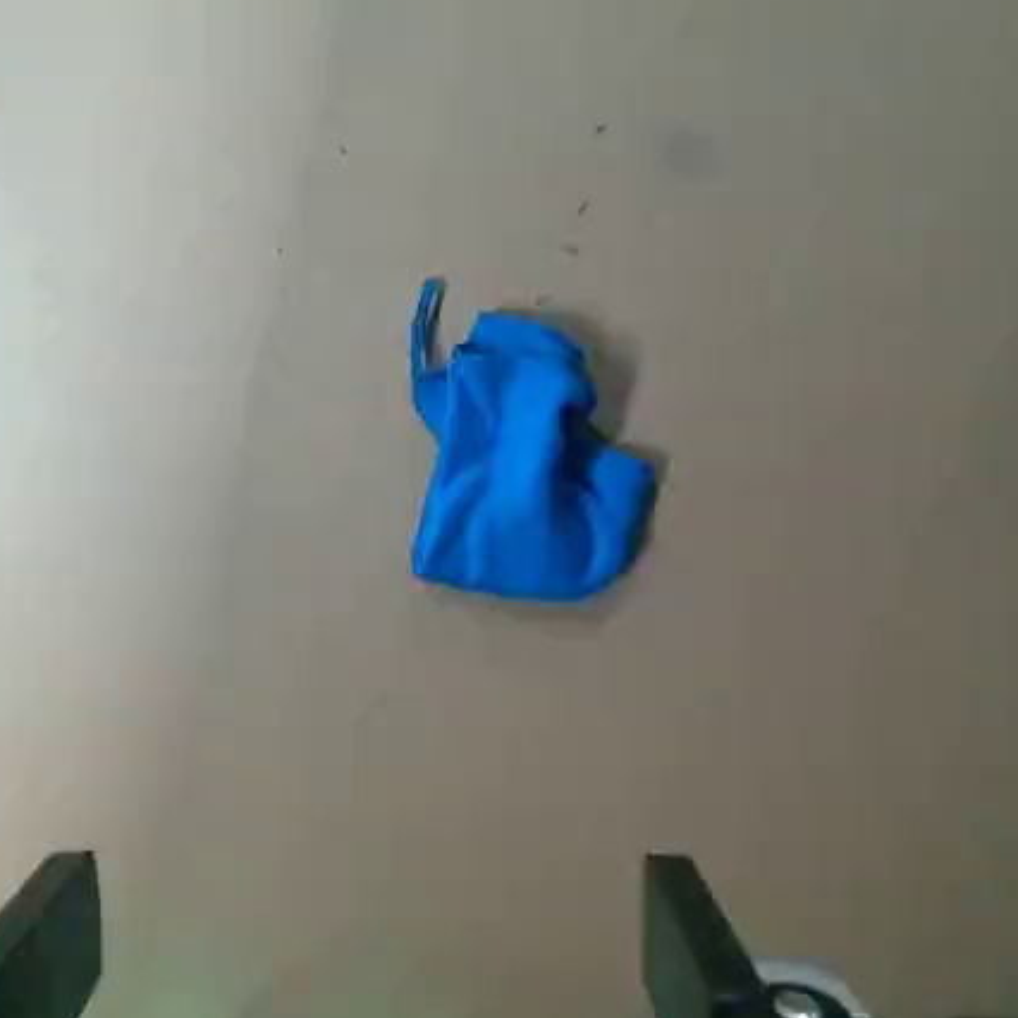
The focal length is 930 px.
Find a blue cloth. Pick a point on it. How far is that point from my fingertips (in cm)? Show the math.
Where the fingertips would meet: pixel (377, 863), depth: about 15.6 cm
Blue cloth: pixel (534, 510), depth: about 46.2 cm
Forward = object depth - fingertip depth = 46.2 - 15.6 = 30.6 cm
Right of the fingertips: about 6.1 cm
Down from the fingertips: about -6.9 cm
Distance = sqrt(forward^2 + right^2 + down^2) = sqrt(30.6^2 + 6.1^2 + (-6.9)^2) = 32.0 cm
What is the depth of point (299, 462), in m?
0.490
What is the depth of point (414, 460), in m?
0.488
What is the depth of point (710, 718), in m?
0.534
